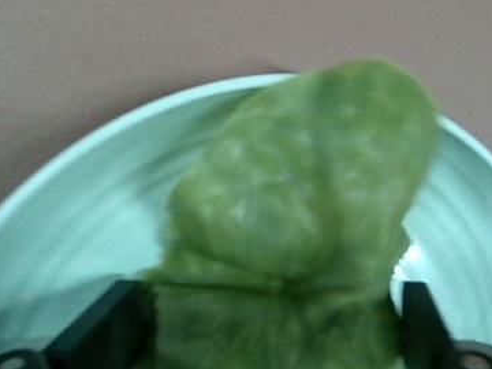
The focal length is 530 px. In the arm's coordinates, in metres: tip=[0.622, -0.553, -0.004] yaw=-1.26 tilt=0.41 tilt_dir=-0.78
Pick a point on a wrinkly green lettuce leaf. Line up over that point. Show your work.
Wrinkly green lettuce leaf: at (287, 238)
Spot straight below the gripper: (271, 314)
Gap right in the image ≈ -0.006 m, after correcting for the viewing angle (in raw pixels, the point is right of the landing spot)
Gap up in the image ≈ 0.027 m
Image right, in the arm's axes = (cos(yaw), sin(yaw)) = (cos(-1.26), sin(-1.26)) = (0.306, -0.952)
Image up, in the arm's axes = (-sin(yaw), cos(yaw)) = (0.952, 0.306)
Move = gap right × image right + gap up × image up = -0.006 × (0.306, -0.952) + 0.027 × (0.952, 0.306) = (0.024, 0.014) m
Goal = tip + move = (0.622, -0.553) + (0.024, 0.014) = (0.646, -0.539) m
Distance to move = √(0.024² + 0.014²) = 0.028 m
Lined up to begin with (within 0.02 m)? 0.028 ≥ 0.02, so no
